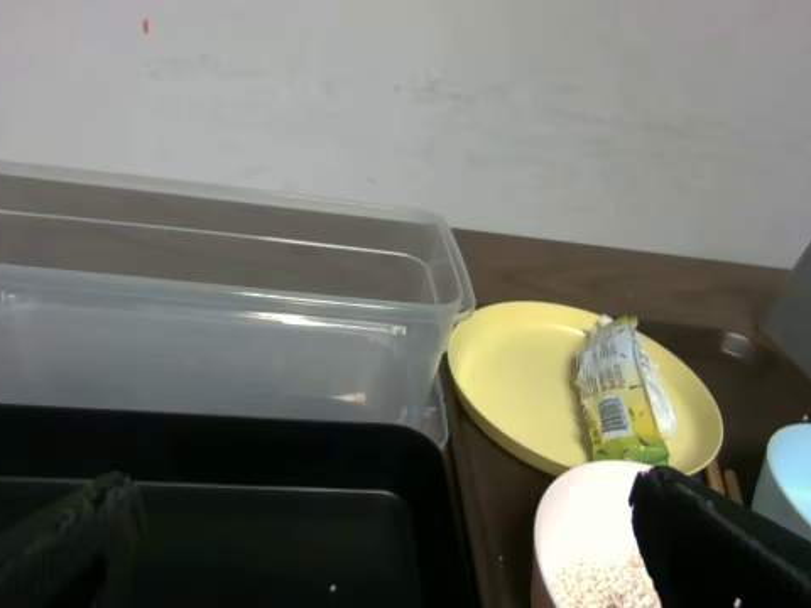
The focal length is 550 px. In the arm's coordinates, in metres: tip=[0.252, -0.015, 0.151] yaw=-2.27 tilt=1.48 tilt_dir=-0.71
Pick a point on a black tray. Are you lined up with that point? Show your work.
Black tray: pixel (299, 507)
Going straight down, the gripper lands: below the image
Offset right in the image ≈ -0.016 m
Offset up in the image ≈ 0.122 m
Image right, in the arm's axes = (cos(yaw), sin(yaw)) = (cos(-2.27), sin(-2.27)) = (-0.644, -0.765)
Image up, in the arm's axes = (-sin(yaw), cos(yaw)) = (0.765, -0.644)
Move = offset right × image right + offset up × image up = -0.016 × (-0.644, -0.765) + 0.122 × (0.765, -0.644) = (0.104, -0.066) m
New position = tip + move = (0.252, -0.015) + (0.104, -0.066) = (0.356, -0.081) m
Length of the move = √(0.104² + (-0.066)²) = 0.123 m
Lined up (within 0.02 m)? 0.123 ≥ 0.02, so no
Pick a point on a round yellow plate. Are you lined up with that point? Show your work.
Round yellow plate: pixel (517, 343)
Going straight down, the gripper lands: below the image
Offset right in the image ≈ 0.130 m
Offset up in the image ≈ 0.288 m
Image right, in the arm's axes = (cos(yaw), sin(yaw)) = (cos(-2.27), sin(-2.27)) = (-0.644, -0.765)
Image up, in the arm's axes = (-sin(yaw), cos(yaw)) = (0.765, -0.644)
Move = offset right × image right + offset up × image up = 0.130 × (-0.644, -0.765) + 0.288 × (0.765, -0.644) = (0.137, -0.285) m
New position = tip + move = (0.252, -0.015) + (0.137, -0.285) = (0.389, -0.300) m
Length of the move = √(0.137² + (-0.285)²) = 0.316 m
Lined up (within 0.02 m)? 0.316 ≥ 0.02, so no
